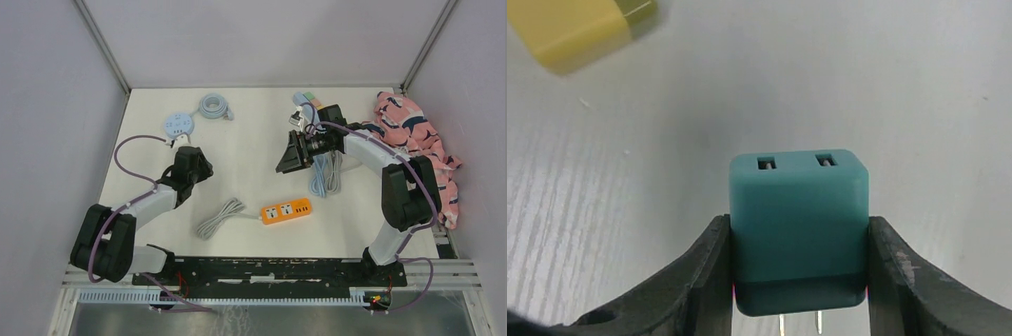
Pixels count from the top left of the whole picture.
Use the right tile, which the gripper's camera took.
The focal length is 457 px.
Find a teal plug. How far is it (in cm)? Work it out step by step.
Location: (799, 200)
Opposite edges: (799, 151), (799, 312)
Size in the image = 312 − 151 = 161 px
Physical size ≈ 4.8 cm
Distance from the camera = focal length × physical size / size in the image = 457 × 4.8 / 161 = 13.6 cm
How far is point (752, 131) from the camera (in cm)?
19.4
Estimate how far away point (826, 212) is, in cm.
12.8
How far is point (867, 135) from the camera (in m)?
0.212
